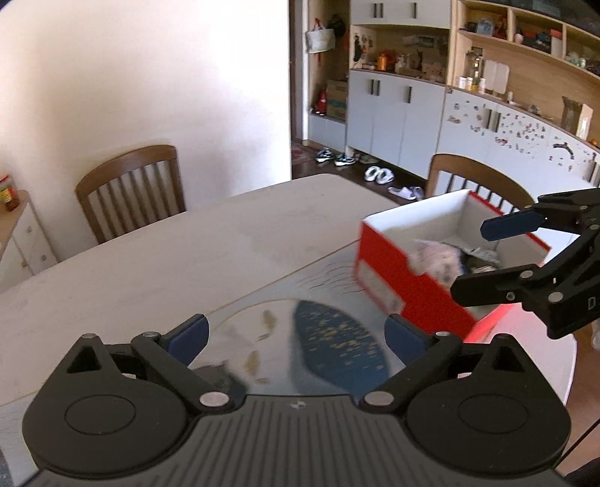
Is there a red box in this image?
yes
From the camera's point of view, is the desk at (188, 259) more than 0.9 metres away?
no
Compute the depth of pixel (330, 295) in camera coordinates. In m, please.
about 0.411 metres
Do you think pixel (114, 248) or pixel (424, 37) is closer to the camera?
pixel (114, 248)
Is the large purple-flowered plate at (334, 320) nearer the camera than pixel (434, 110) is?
no large purple-flowered plate visible
